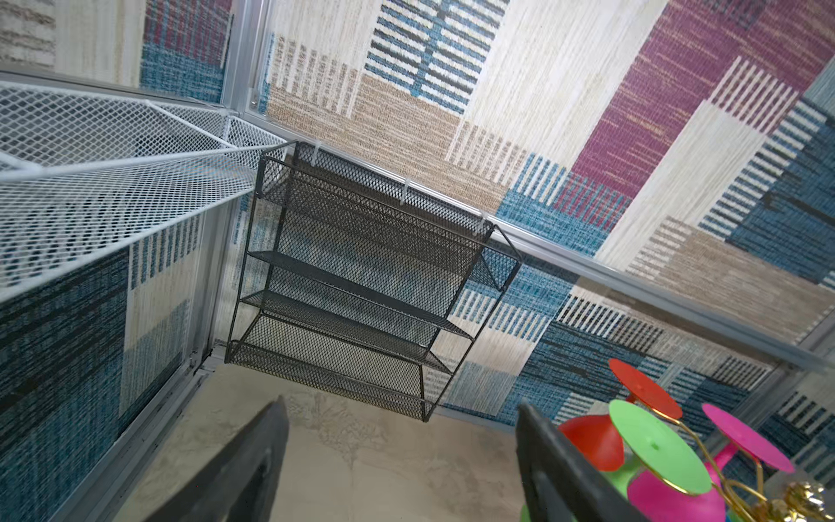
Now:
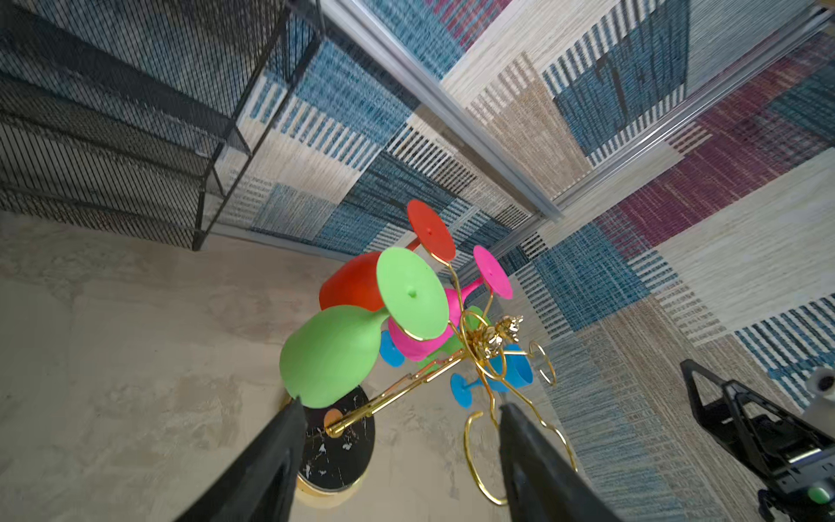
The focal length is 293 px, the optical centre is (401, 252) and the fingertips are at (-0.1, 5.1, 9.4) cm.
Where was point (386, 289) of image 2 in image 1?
[630, 439]
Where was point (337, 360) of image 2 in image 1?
out of view
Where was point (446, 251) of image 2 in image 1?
[670, 409]
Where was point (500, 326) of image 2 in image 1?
[791, 496]
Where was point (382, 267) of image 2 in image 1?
[617, 418]
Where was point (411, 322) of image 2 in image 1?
[669, 474]
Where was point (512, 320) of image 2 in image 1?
[805, 487]
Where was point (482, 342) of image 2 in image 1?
[773, 520]
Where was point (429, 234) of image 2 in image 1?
[642, 390]
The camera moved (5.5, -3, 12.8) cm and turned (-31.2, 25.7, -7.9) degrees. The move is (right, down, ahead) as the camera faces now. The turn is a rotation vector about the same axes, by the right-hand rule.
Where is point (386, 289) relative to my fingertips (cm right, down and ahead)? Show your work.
Same point in image 1: (630, 439)
Lens distortion: small, but non-square pixels can throw off triangulation
Depth by eye ≈ 21.1 cm
Right of the camera ≈ -1.1 cm
Down from the camera ≈ 2.5 cm
Offset = (right, down, depth) - fingertips = (-1.1, 2.5, 21.1) - (-0.1, 5.1, 9.4) = (-1.0, -2.6, 11.7) cm
Between the fingers? no
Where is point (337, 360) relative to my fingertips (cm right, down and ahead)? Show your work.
Same point in image 1: out of view, so can't triangulate
Depth by eye ≈ 26.1 cm
Right of the camera ≈ -5.7 cm
Down from the camera ≈ 9.0 cm
Offset = (right, down, depth) - fingertips = (-5.7, 9.0, 26.1) - (-0.1, 5.1, 9.4) = (-5.6, 3.9, 16.7) cm
Between the fingers? no
